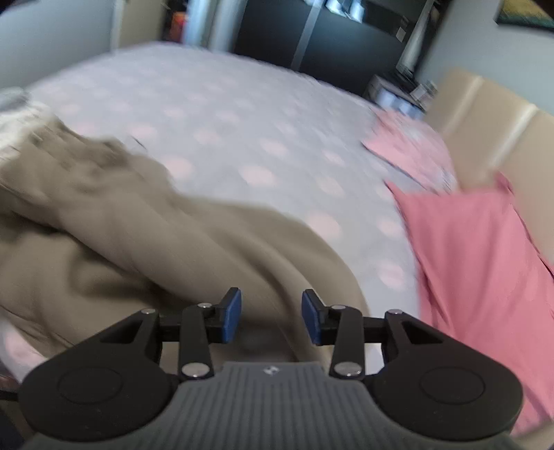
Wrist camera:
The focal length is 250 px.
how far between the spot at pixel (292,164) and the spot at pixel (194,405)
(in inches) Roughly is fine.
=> 25 in
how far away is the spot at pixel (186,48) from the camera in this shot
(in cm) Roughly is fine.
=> 131 cm
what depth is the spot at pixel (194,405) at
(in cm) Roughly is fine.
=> 4 cm
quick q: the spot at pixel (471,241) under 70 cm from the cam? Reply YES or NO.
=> YES
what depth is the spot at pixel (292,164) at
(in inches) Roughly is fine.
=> 25 in
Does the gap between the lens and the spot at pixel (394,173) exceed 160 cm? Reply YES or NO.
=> NO
